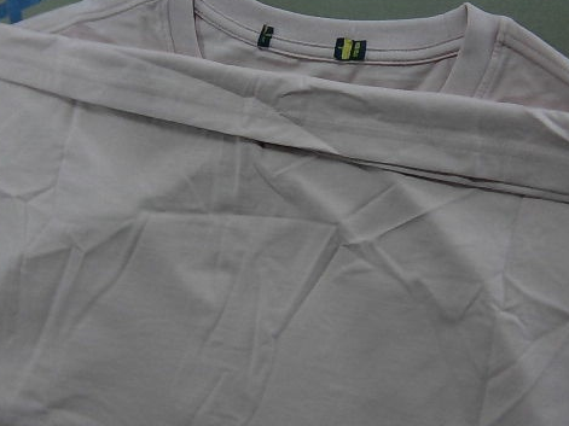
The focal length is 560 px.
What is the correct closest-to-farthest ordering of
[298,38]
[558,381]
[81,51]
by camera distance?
[558,381] → [298,38] → [81,51]

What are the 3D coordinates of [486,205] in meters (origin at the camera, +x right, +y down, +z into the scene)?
(0.106, -0.004, 0.292)

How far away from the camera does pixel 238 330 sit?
0.321m

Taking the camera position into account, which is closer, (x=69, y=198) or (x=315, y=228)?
(x=315, y=228)

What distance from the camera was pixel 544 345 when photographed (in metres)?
0.280

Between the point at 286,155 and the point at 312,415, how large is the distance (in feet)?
0.471

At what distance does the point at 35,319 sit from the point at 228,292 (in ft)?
0.432

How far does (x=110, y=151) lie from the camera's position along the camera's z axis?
0.345 m

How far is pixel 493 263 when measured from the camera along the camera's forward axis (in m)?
0.285

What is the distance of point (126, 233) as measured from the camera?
1.109ft

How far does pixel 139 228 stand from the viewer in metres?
0.337

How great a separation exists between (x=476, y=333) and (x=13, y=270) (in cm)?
27.7

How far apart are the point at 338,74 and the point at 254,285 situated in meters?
0.128

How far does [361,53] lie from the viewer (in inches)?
11.96

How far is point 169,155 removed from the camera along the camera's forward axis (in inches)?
13.08

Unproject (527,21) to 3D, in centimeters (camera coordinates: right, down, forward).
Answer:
(12.5, -9.9, 28.1)

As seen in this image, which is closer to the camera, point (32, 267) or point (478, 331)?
point (478, 331)

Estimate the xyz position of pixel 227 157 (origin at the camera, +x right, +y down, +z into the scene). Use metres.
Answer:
(-0.032, -0.032, 0.318)

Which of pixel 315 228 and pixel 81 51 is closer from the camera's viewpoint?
pixel 315 228

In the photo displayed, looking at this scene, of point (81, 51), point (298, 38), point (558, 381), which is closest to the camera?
point (558, 381)

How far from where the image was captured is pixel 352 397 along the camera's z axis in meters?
0.304

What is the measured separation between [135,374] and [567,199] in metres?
0.260

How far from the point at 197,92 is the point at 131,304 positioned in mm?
134
